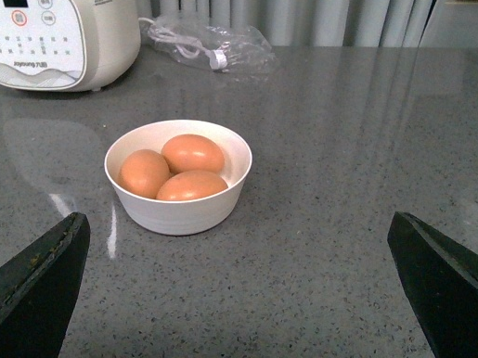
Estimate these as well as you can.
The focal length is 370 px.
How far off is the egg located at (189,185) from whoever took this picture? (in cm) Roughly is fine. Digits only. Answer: 27
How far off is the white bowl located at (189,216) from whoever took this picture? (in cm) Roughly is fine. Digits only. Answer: 26
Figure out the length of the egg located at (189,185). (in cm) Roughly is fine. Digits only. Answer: 5
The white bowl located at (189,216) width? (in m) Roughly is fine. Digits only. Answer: 0.11
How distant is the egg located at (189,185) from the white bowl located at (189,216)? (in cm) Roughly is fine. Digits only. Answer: 2
